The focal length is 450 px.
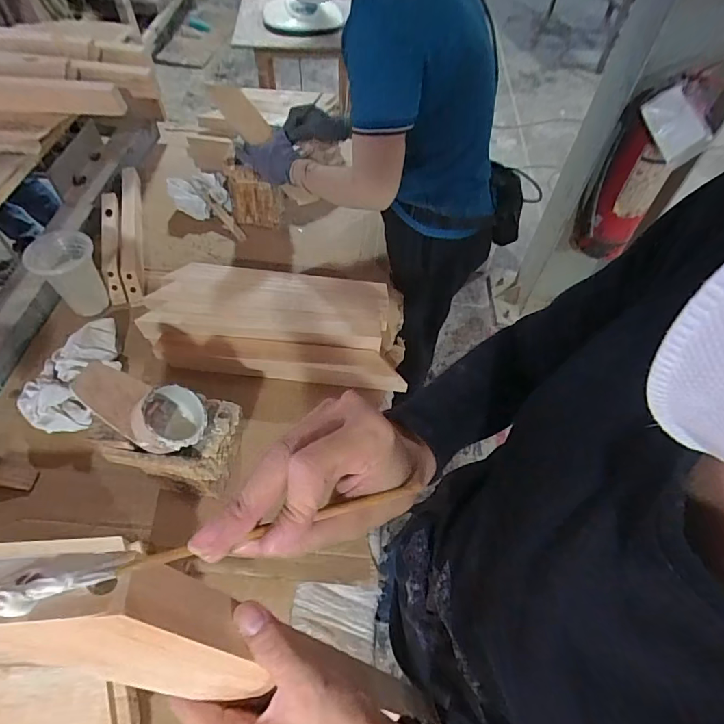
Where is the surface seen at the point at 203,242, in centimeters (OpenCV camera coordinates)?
(-37.1, -27.9, 104.4)

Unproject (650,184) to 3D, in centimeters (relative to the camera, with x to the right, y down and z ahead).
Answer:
(81.2, -50.0, 125.6)

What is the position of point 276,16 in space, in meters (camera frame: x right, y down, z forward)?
(-0.340, -1.366, 1.764)

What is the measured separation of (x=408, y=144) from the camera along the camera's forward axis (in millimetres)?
762

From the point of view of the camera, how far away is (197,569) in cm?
64.7

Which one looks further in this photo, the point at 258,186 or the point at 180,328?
the point at 258,186

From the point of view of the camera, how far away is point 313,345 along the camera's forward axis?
82.4 cm

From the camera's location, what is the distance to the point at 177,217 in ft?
3.58

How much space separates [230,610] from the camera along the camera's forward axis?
0.796ft

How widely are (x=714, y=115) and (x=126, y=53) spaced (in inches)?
54.40

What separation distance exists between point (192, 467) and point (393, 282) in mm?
641

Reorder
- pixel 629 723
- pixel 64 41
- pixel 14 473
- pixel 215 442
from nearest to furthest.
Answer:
pixel 629 723
pixel 215 442
pixel 14 473
pixel 64 41

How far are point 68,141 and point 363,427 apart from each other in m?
1.18

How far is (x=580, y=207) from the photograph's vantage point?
57.39 inches

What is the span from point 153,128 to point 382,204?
0.79 meters

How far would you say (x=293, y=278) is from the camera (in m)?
0.88

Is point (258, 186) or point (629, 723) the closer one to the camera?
point (629, 723)

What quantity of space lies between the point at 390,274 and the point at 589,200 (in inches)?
32.45

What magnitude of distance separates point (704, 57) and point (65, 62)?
1.43m

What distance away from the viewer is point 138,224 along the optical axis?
101.7cm

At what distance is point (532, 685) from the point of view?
0.761 ft

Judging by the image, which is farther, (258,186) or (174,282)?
(258,186)

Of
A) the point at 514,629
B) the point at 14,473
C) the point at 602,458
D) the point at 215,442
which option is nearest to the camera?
the point at 602,458
